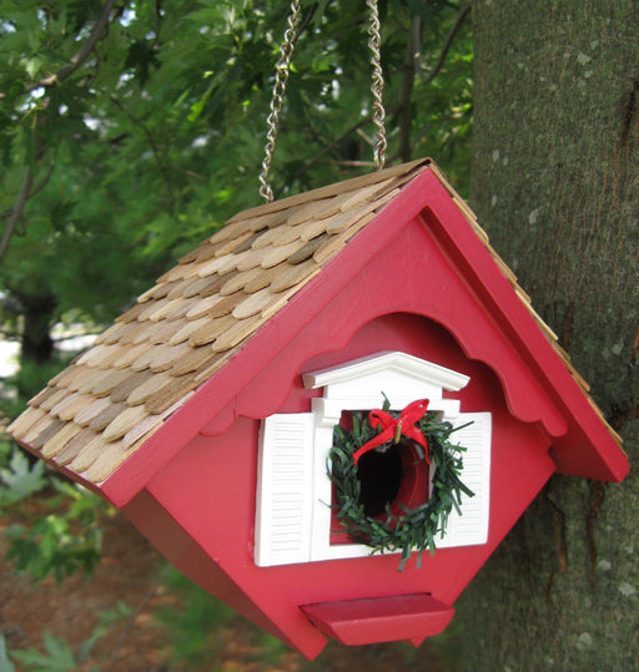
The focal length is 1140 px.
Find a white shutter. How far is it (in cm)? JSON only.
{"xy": [285, 489], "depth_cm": 48.7}
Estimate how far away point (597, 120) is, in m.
0.553
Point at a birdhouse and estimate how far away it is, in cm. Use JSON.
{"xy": [315, 394], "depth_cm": 49.1}
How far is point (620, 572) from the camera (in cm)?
54.4
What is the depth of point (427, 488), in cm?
52.1
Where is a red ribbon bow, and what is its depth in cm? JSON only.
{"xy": [396, 428], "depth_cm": 48.9}
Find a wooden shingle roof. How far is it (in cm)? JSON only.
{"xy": [204, 319], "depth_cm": 50.5}
